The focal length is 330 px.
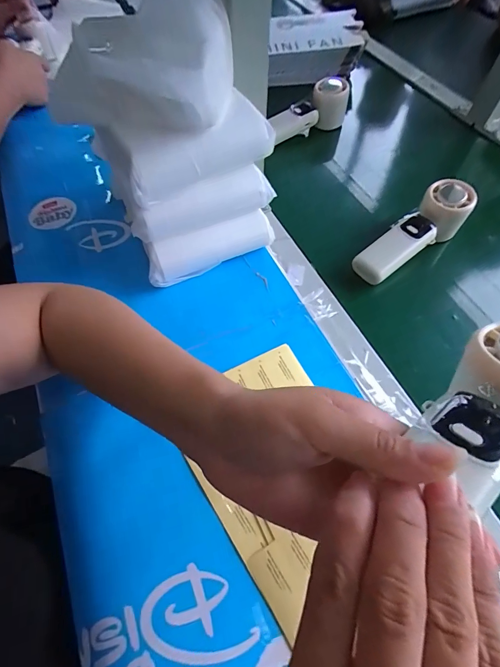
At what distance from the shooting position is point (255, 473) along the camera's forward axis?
159 millimetres

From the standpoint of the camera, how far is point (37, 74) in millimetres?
594

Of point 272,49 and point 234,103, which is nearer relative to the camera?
point 234,103

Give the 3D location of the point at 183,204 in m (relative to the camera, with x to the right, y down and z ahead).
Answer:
(-0.068, -0.131, 0.343)

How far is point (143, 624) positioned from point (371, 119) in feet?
6.082

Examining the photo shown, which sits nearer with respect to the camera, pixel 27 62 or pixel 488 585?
pixel 488 585

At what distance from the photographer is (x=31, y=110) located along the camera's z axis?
1.861ft

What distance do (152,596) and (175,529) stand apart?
4.6cm

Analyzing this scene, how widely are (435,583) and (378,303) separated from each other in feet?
1.472

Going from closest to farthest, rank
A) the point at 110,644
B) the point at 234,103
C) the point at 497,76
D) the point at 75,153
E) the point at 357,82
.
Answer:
the point at 110,644, the point at 234,103, the point at 75,153, the point at 497,76, the point at 357,82

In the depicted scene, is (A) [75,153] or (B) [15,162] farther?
(B) [15,162]

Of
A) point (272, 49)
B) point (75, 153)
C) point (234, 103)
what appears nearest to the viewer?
point (234, 103)

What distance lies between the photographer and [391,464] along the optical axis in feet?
0.431

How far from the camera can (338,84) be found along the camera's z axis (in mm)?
547

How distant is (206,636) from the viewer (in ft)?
0.760

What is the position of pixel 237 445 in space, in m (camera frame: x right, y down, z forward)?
(-0.006, 0.054, 0.159)

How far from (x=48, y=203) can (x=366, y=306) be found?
0.484 meters

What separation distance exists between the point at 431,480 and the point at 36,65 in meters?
0.827

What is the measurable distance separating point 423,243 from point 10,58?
2.221ft

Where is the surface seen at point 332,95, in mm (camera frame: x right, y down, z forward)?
(132, -383, 554)

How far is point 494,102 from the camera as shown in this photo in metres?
0.561

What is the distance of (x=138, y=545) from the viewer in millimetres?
269

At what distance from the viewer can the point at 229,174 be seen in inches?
13.78
